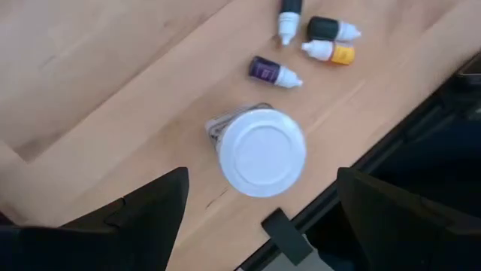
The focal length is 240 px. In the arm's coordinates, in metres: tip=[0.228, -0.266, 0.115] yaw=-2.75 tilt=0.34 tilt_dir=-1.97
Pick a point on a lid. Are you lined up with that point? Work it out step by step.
Lid: at (263, 142)
Where the gripper would land: (254, 171)
Error right in the image ≈ 0.005 m
Error up in the image ≈ 0.014 m
Image right, in the arm's axes = (cos(yaw), sin(yaw)) = (cos(-2.75), sin(-2.75)) = (-0.924, -0.382)
Image up, in the arm's axes = (-sin(yaw), cos(yaw)) = (0.382, -0.924)
Move = error right · image right + error up · image up = 0.005 · (-0.924, -0.382) + 0.014 · (0.382, -0.924) = (0.001, -0.015) m
New position = tip + move = (0.228, -0.266) + (0.001, -0.015) = (0.229, -0.281) m
Length of the move = √(0.001² + (-0.015)²) = 0.015 m
Lined up (within 0.02 m)? 0.015 < 0.02, so yes
